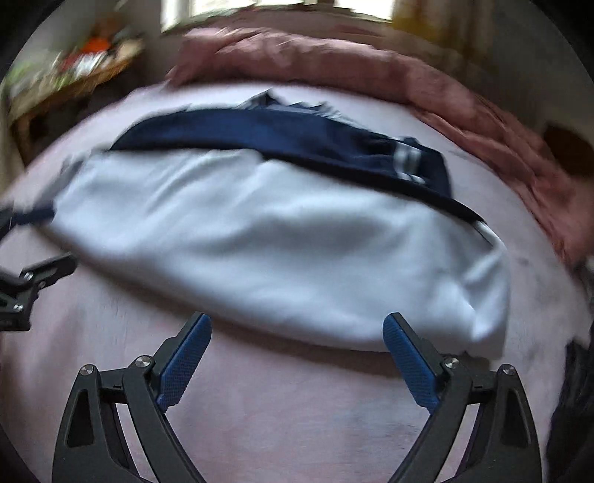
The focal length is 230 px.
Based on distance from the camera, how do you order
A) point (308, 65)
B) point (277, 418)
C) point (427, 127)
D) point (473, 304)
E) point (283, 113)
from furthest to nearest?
point (308, 65) → point (427, 127) → point (283, 113) → point (473, 304) → point (277, 418)

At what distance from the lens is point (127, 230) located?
0.169m

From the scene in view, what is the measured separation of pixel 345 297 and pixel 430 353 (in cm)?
7.8

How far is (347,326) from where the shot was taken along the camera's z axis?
136mm

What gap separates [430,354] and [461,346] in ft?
0.320

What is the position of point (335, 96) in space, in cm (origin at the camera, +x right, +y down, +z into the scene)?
(11.7, -45.8, 55.9)

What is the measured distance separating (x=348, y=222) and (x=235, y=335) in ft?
0.375

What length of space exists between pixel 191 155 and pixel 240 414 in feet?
0.835

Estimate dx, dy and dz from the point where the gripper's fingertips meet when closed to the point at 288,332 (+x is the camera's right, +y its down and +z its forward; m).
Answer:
(-0.006, 0.016, 0.011)

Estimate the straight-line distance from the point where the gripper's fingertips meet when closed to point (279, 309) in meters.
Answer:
0.016

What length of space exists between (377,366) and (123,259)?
21.8 centimetres

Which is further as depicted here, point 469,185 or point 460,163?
point 460,163

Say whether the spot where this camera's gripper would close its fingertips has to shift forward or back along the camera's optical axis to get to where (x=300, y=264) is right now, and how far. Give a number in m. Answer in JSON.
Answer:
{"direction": "forward", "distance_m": 0.028}

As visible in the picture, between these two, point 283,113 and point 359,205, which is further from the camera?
point 283,113

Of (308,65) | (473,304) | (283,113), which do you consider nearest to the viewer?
(473,304)

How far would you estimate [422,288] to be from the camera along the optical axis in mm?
144

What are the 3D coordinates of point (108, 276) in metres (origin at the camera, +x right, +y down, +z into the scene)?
(-0.167, 0.024, 0.151)

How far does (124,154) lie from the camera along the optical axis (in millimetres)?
239

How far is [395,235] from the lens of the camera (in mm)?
164

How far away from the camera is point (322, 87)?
0.626 m

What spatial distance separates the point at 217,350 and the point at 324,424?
0.085 meters

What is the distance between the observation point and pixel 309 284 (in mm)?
150

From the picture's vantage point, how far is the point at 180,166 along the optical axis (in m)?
0.211

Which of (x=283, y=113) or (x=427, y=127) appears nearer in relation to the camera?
(x=283, y=113)

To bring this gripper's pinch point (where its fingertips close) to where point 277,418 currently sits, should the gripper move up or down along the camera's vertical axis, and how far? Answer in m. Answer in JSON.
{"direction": "down", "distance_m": 0.066}

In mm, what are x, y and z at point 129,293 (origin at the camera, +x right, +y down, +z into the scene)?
(-135, 35, 146)

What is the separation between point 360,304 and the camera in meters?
0.143
